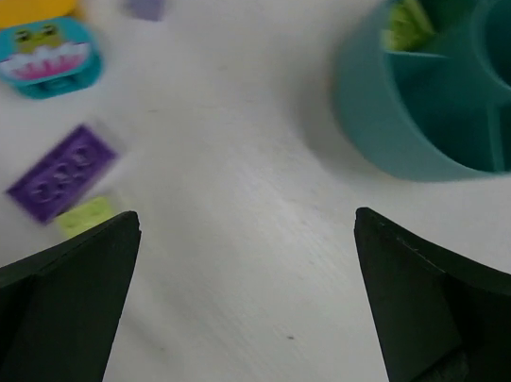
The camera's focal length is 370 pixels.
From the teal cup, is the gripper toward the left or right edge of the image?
left
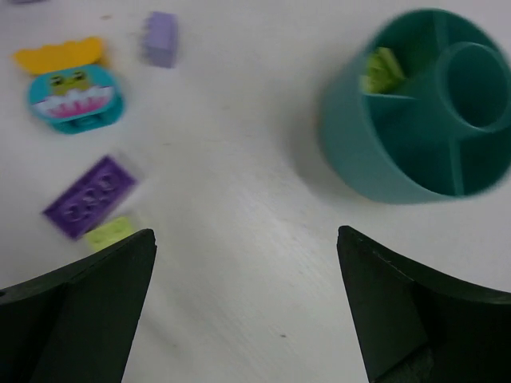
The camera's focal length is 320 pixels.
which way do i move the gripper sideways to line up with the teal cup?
right
